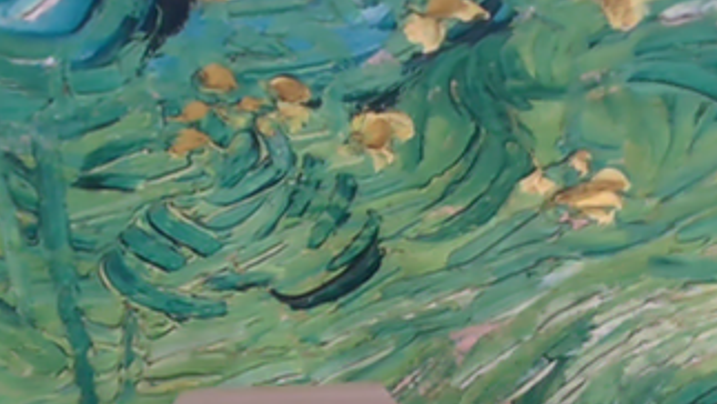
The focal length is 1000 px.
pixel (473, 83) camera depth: 14.0 in
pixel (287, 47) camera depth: 13.7 in
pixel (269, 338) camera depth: 13.7 in
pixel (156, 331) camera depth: 13.5 in
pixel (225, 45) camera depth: 13.5 in
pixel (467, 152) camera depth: 14.0 in
